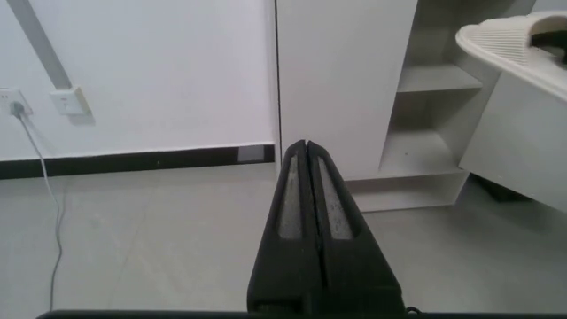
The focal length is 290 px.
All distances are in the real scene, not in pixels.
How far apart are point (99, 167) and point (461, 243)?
983mm

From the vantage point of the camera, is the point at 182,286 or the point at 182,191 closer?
the point at 182,286

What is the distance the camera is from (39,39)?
622mm

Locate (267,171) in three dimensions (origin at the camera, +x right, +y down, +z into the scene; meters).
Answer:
(-0.038, 0.024, 0.842)

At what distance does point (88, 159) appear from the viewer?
31.61 inches

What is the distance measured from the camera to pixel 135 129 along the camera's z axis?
2.541 ft

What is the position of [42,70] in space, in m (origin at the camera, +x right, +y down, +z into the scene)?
(-0.553, -0.218, 0.665)

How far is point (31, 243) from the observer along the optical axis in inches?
26.93

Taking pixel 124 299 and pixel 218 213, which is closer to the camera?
pixel 124 299

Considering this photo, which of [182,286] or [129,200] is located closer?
[182,286]

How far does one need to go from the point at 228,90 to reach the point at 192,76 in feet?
0.301

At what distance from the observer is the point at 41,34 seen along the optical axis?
24.36 inches

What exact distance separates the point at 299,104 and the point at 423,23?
409 millimetres

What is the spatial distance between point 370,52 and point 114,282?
689 mm

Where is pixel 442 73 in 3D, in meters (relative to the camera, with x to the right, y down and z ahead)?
(0.364, -0.200, 0.633)

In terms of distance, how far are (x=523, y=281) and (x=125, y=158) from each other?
1027mm

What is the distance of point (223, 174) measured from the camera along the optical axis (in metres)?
0.834

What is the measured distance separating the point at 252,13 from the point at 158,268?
1.989ft

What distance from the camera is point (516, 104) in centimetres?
52.7

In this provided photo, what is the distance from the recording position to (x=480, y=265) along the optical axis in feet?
2.102

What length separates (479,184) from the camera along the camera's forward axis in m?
0.811
